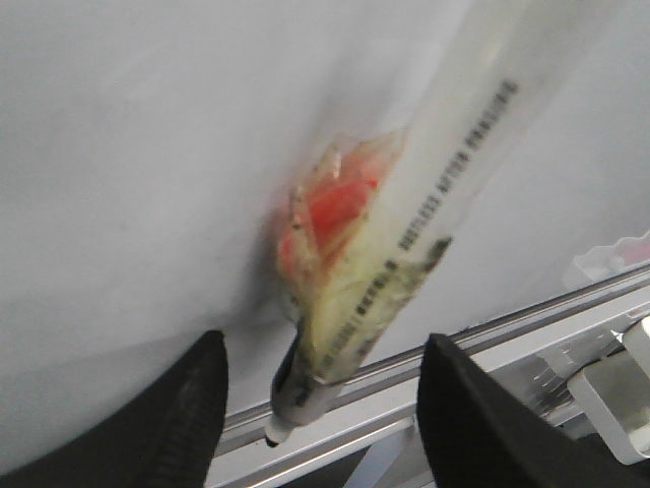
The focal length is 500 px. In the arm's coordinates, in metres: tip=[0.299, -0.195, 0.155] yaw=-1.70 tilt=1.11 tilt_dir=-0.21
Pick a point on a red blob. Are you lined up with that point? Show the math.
Red blob: pixel (335, 209)
Going straight down, the gripper lands at: (324, 366)
Error right in the picture ≈ -0.007 m (as if seen from straight overhead; perspective puts the point's pixel right of the landing spot)
Error up in the picture ≈ 0.007 m
Picture right, in the arm's axes = (cos(yaw), sin(yaw)) = (cos(-1.70), sin(-1.70)) = (-0.129, -0.992)
Picture up, in the arm's axes = (-sin(yaw), cos(yaw)) = (0.992, -0.129)
Move = error right * picture right + error up * picture up = -0.007 * (-0.129, -0.992) + 0.007 * (0.992, -0.129) = (0.008, 0.006) m
Goal = tip + move = (0.299, -0.195) + (0.008, 0.006) = (0.307, -0.189) m
Length of the move = sqrt(0.008^2 + 0.006^2) = 0.010 m
Lined up (within 0.02 m)? 0.010 < 0.02, so yes
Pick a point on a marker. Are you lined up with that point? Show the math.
Marker: pixel (446, 172)
Going straight down, the gripper lands at: (324, 366)
Error right in the picture ≈ 0.004 m
Error up in the picture ≈ -0.002 m
Picture right, in the arm's axes = (cos(yaw), sin(yaw)) = (cos(-1.70), sin(-1.70)) = (-0.129, -0.992)
Picture up, in the arm's axes = (-sin(yaw), cos(yaw)) = (0.992, -0.129)
Move = error right * picture right + error up * picture up = 0.004 * (-0.129, -0.992) + (-0.002) * (0.992, -0.129) = (-0.003, -0.004) m
Goal = tip + move = (0.299, -0.195) + (-0.003, -0.004) = (0.296, -0.199) m
Length of the move = sqrt((-0.003)^2 + (-0.004)^2) = 0.005 m
Lined up (within 0.02 m)? 0.005 < 0.02, so yes
